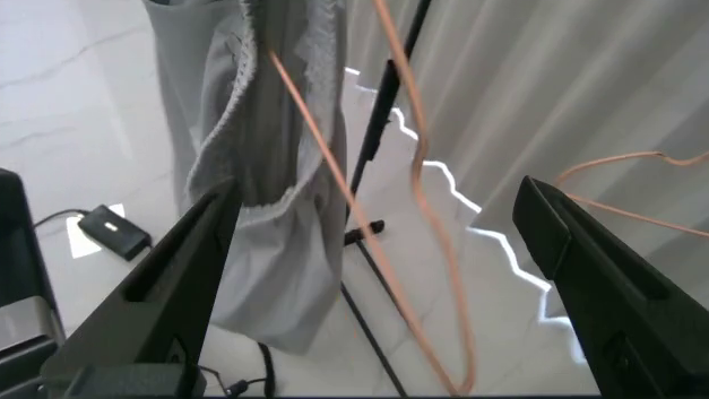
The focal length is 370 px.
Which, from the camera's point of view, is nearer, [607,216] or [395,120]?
[607,216]

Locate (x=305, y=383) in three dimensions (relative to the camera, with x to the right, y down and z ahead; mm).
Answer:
(-142, 538, 1059)

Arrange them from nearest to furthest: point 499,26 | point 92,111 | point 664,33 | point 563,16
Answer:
point 664,33 → point 563,16 → point 499,26 → point 92,111

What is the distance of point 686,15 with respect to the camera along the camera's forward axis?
2.705ft

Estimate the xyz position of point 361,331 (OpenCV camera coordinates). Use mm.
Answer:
(22, 427, 1178)

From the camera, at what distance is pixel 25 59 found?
1607 mm

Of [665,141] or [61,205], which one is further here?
[61,205]

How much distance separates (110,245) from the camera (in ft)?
3.787

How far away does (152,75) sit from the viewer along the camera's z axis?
1.699 metres

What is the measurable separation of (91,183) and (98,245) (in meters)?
0.280

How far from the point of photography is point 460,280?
135.4cm

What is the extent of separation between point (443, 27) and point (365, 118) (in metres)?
0.548

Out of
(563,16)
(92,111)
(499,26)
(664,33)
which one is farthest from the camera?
(92,111)

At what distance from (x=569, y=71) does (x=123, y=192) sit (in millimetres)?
1542

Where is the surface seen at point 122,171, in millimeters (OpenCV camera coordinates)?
(-882, -108, 1369)

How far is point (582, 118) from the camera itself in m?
1.073

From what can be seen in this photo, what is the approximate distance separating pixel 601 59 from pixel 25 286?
1.304 meters

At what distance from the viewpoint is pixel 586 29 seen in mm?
1003

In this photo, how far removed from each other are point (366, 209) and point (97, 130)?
3.749 feet

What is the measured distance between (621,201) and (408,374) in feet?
2.659

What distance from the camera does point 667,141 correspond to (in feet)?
2.999

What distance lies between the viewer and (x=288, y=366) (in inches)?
42.39

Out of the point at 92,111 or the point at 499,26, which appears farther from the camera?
the point at 92,111
